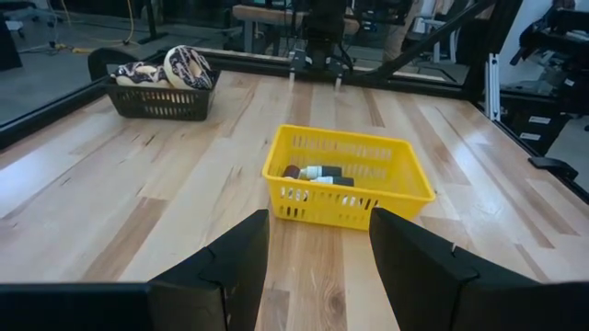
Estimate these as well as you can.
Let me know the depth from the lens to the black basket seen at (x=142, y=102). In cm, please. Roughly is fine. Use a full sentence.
The black basket seen at (x=142, y=102) is at a depth of 44 cm.
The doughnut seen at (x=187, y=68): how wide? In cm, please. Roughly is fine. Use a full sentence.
For the doughnut seen at (x=187, y=68), the width is 7 cm.
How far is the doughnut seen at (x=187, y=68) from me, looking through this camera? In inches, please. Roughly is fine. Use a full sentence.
The range from the camera to the doughnut seen at (x=187, y=68) is 18 in.
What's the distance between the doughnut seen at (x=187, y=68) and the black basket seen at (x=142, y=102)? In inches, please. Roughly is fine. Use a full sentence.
The distance separating the doughnut seen at (x=187, y=68) and the black basket seen at (x=142, y=102) is roughly 3 in.
